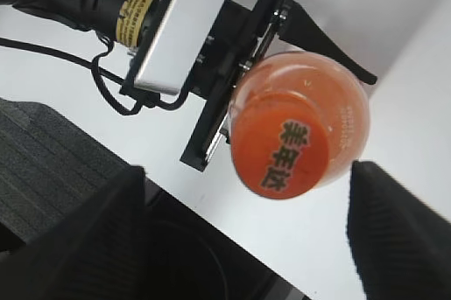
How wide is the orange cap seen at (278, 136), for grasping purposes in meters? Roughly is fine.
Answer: about 0.03 meters
